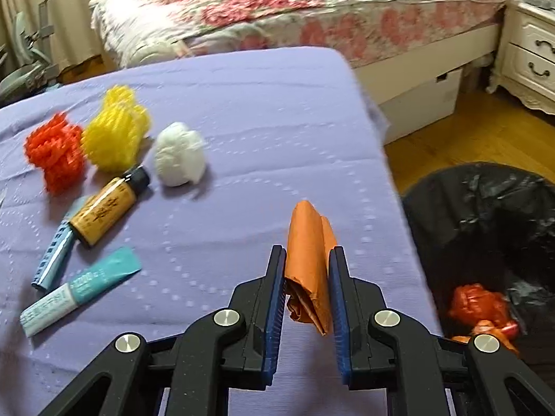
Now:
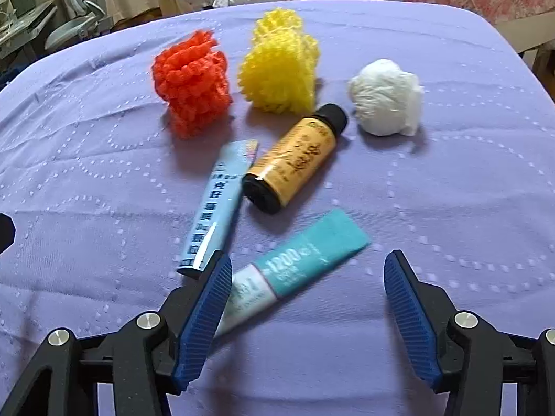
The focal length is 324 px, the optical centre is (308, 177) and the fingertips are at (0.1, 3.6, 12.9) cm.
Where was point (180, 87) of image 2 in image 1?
[40, 160]
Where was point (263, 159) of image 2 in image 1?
[80, 211]
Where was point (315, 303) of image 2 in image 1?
[98, 310]
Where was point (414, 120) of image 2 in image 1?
[194, 172]
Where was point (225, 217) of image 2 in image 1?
[60, 251]
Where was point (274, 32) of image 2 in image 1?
[107, 108]
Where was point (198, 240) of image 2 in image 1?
[42, 266]
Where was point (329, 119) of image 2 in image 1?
[131, 177]
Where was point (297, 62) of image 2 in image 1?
[113, 134]
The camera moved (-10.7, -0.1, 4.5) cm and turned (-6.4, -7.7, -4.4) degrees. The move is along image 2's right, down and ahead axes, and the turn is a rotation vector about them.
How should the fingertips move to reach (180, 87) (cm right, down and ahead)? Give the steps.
Match in image 1: (40, 160)
Lens distortion: too large to triangulate
Depth ≈ 16.4 cm
Right of the camera ≈ -7.1 cm
Down from the camera ≈ -4.9 cm
Offset = (right, down, depth) - fingertips = (-7.1, -4.9, 16.4) - (0.1, 3.6, 12.9) = (-7.2, -8.5, 3.5) cm
Between the fingers? no
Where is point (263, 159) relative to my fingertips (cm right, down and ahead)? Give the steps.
Match in image 1: (80, 211)
Lens distortion: too large to triangulate
Depth ≈ 15.2 cm
Right of the camera = (x - centre x) × depth / focal length = (263 - 308) × 15.2 / 324 = -2.1 cm
Down from the camera = (y - centre y) × depth / focal length = (159 - 177) × 15.2 / 324 = -0.8 cm
Offset = (right, down, depth) - fingertips = (-2.1, -0.8, 15.2) - (0.1, 3.6, 12.9) = (-2.2, -4.4, 2.3) cm
Between the fingers? no
